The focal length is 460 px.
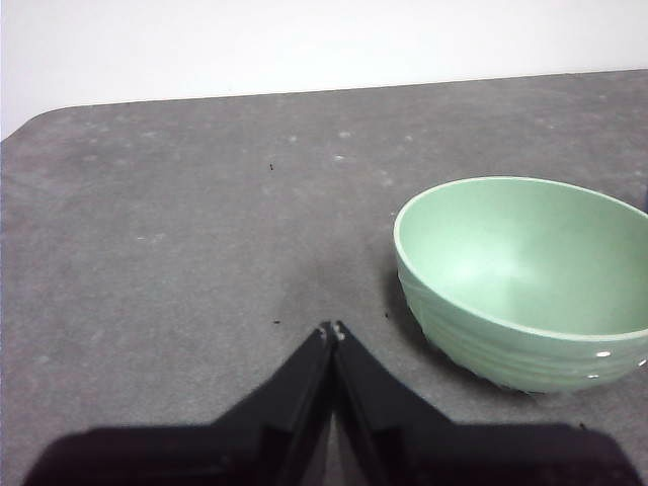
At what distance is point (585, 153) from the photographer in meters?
0.51

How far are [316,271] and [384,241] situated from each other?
67mm

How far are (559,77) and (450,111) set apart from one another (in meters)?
0.26

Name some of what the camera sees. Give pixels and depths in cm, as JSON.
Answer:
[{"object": "green bowl", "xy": [527, 278], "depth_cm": 30.6}]

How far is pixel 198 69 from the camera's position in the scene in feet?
2.33

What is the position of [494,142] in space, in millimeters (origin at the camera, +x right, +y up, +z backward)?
(193, 120, -546)

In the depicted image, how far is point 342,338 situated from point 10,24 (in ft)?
2.51

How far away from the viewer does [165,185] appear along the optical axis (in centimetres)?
47.2

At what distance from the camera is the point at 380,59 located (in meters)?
0.74

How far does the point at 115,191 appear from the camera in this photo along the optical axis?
1.515ft

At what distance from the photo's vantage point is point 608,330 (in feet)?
0.83

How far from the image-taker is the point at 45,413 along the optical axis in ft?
0.82

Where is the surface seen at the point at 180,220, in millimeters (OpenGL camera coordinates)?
(-135, 21, -412)

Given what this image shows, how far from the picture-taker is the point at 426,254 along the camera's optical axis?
0.964ft

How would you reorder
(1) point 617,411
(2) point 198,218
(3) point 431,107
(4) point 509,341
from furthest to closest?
(3) point 431,107 → (2) point 198,218 → (1) point 617,411 → (4) point 509,341

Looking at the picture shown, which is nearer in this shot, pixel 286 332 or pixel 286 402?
pixel 286 402

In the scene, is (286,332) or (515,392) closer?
(515,392)

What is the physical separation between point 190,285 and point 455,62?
61.8cm
